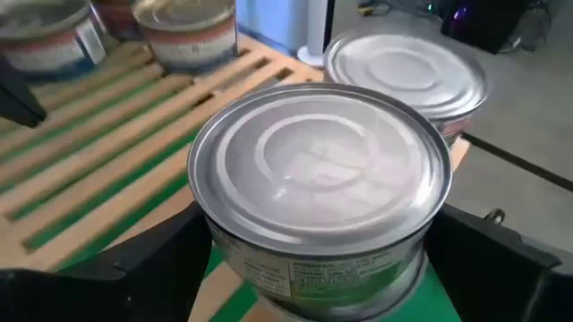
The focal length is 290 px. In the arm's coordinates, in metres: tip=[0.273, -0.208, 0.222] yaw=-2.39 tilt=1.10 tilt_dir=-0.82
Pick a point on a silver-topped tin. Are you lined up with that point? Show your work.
Silver-topped tin: pixel (319, 182)
Where the gripper would land if lowered vertically: (318, 211)
Offset right in the picture ≈ -0.002 m
Offset up in the picture ≈ -0.006 m (measured parallel to the ground, though from here the point appears above the landing spot)
Picture right, in the arm's axes = (cos(yaw), sin(yaw)) = (cos(-2.39), sin(-2.39)) = (-0.731, -0.683)
Picture up, in the arm's axes = (-sin(yaw), cos(yaw)) = (0.683, -0.731)
Move = offset right × picture right + offset up × picture up = -0.002 × (-0.731, -0.683) + (-0.006) × (0.683, -0.731) = (-0.003, 0.006) m
New position = tip + move = (0.273, -0.208) + (-0.003, 0.006) = (0.270, -0.202) m
Distance to move = √((-0.003)² + 0.006²) = 0.007 m
Lined up (within 0.02 m)? 0.007 < 0.02, so yes
